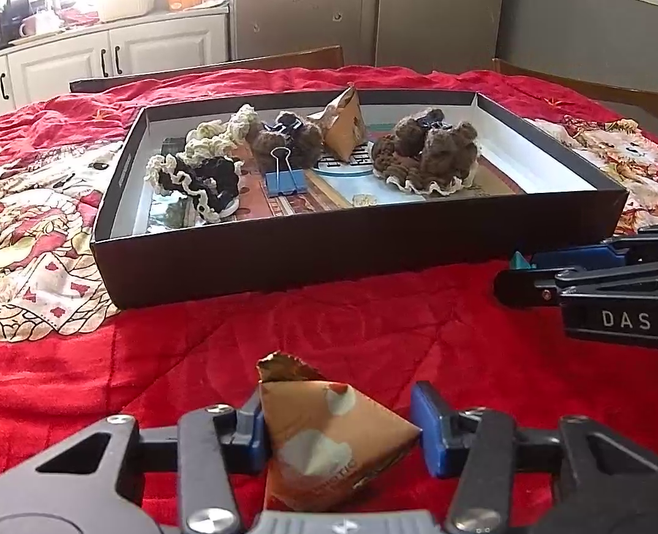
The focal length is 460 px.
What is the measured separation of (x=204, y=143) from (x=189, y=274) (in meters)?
0.135

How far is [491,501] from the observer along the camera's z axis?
63 mm

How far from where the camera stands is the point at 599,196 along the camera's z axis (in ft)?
0.812

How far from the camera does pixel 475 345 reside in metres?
0.201

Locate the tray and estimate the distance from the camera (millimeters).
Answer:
(352, 252), 228 millimeters

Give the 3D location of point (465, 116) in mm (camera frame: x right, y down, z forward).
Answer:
(136, -151, 425)

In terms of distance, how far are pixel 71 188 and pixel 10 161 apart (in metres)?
0.138

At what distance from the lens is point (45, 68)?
140.8 centimetres

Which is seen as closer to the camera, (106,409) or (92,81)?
(106,409)

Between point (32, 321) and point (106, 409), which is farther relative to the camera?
point (32, 321)

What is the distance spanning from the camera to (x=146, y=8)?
4.978ft

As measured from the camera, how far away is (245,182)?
0.312 meters

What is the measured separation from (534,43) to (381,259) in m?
1.503

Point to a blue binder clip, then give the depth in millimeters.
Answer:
(285, 179), 300 millimeters

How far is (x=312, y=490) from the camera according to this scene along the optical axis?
11.6cm

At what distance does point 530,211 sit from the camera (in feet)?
0.788

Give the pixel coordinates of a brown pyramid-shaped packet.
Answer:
(328, 442)

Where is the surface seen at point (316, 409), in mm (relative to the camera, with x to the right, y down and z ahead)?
(-4, 40, 124)

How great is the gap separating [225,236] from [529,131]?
11.13 inches

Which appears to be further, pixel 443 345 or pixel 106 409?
pixel 443 345
